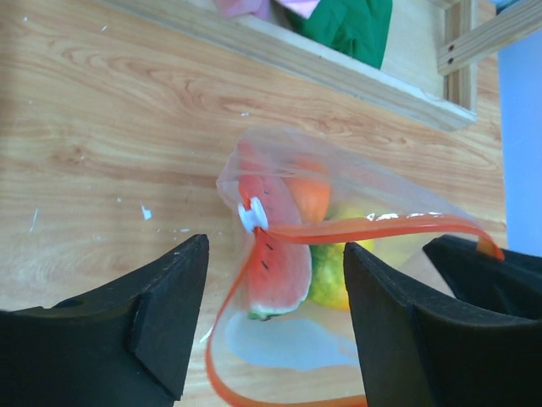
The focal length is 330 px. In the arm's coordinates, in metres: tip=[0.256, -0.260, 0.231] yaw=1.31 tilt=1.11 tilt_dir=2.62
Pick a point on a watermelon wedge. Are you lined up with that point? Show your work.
Watermelon wedge: at (279, 275)
Where the gripper would land if lowered vertically: (177, 255)
Gap right in the picture ≈ 0.036 m
Gap up in the picture ≈ -0.014 m
Picture right, in the arm's axes = (cos(yaw), sin(yaw)) = (cos(1.31), sin(1.31)) = (0.258, 0.966)
Picture up, in the arm's axes = (-sin(yaw), cos(yaw)) = (-0.966, 0.258)
Move = gap right · picture right + gap up · picture up = 0.036 · (0.258, 0.966) + (-0.014) · (-0.966, 0.258) = (0.023, 0.031) m
Goal = tip + move = (0.256, -0.260) + (0.023, 0.031) = (0.279, -0.229) m
Distance to move = √(0.023² + 0.031²) = 0.039 m
Lined up (within 0.02 m)? 0.039 ≥ 0.02, so no
